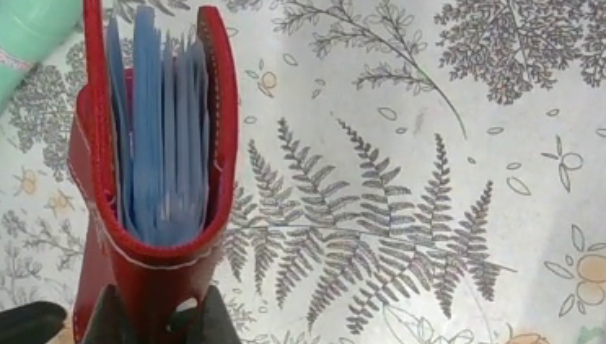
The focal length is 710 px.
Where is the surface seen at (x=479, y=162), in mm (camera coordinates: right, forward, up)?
(69, 301, 3)

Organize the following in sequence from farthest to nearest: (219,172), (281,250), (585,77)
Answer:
(281,250)
(585,77)
(219,172)

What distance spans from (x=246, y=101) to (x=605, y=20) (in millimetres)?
150

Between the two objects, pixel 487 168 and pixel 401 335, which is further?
pixel 401 335

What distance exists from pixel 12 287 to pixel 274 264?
20.2 centimetres

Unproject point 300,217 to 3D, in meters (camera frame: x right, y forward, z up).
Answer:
(-0.002, 0.340, -0.022)

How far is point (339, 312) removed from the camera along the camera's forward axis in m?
0.337

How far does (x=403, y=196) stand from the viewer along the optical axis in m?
0.317

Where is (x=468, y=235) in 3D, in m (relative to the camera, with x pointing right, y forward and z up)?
(0.066, 0.307, -0.027)

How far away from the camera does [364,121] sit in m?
0.319

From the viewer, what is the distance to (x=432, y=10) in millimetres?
301

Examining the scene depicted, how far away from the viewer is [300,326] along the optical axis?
348 mm

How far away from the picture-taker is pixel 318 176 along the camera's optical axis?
333 mm

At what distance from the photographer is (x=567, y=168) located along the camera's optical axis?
11.31 inches

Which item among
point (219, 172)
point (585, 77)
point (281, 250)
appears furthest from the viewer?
point (281, 250)

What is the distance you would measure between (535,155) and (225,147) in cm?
20.3

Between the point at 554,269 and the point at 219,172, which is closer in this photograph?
the point at 219,172

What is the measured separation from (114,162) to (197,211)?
1.6 cm

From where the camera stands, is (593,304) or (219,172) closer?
(219,172)

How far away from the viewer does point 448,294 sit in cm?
31.4

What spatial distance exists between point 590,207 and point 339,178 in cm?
10.0

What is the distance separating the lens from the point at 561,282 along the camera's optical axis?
0.965ft

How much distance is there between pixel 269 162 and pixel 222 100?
0.224 meters
